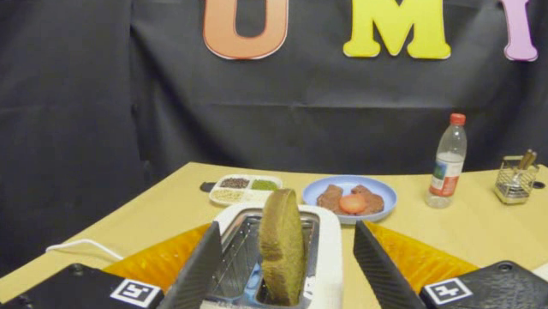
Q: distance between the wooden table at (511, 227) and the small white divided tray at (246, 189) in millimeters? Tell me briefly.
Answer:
~612 mm
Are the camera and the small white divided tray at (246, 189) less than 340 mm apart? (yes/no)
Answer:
no
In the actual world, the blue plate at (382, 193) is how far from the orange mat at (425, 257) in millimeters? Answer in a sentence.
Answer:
It comes to 539 mm.
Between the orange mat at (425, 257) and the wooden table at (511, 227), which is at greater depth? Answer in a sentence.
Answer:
The wooden table sits farther back.
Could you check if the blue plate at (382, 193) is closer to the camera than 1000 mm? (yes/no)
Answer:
yes
